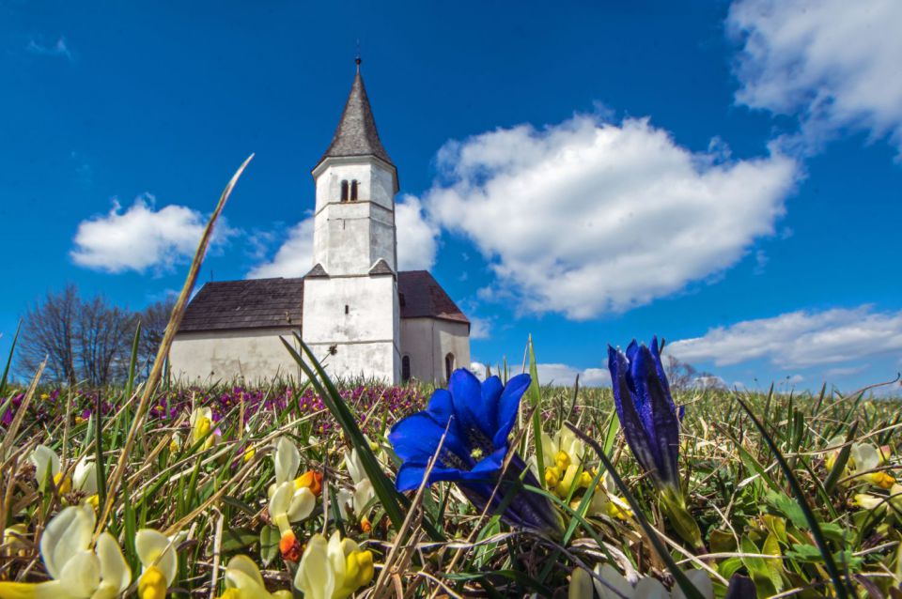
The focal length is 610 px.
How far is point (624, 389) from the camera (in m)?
0.20
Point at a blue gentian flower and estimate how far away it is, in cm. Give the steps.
Pixel: (473, 447)
Opposite edges: (429, 398), (553, 529)
Size in pixels = √((553 − 429)² + (529 − 398)²) = 180 px
Actual size ≈ 5.8 cm
Depth = focal length × actual size ÷ size in pixels = 610 × 5.8 ÷ 180 = 19.7 cm
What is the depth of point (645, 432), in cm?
19.8
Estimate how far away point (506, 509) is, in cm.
19.3
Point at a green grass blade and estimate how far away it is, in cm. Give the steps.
Pixel: (350, 433)
Opposite edges: (296, 333), (439, 538)
Size in pixels = √((439 − 296)² + (538 − 333)²) = 250 px
Actual size ≈ 7.8 cm
Depth = focal length × actual size ÷ size in pixels = 610 × 7.8 ÷ 250 = 19.0 cm
